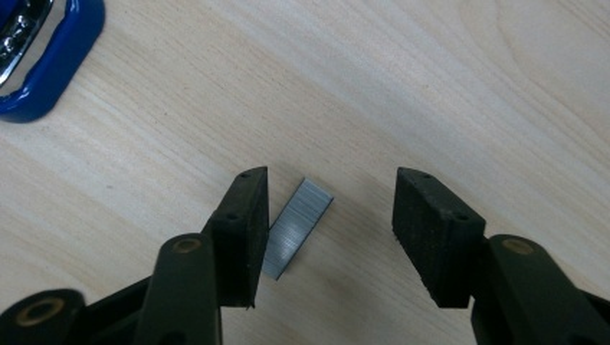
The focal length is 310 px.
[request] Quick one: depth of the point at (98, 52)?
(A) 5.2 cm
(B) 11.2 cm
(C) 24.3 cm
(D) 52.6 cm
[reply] (B)
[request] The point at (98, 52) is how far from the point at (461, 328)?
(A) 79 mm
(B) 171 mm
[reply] (B)
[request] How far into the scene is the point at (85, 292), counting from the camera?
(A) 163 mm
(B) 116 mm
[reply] (B)
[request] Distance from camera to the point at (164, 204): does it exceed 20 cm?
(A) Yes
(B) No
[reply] (B)
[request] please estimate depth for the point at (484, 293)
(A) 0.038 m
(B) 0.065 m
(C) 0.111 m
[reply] (B)
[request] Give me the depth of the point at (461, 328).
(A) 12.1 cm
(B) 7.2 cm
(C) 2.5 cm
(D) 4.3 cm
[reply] (A)
